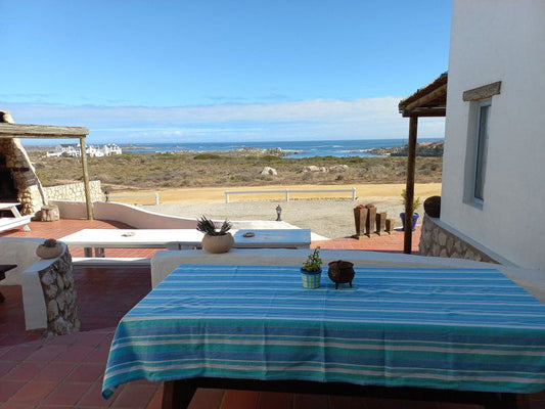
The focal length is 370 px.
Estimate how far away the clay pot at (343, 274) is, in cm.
275.2
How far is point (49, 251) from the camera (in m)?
5.11
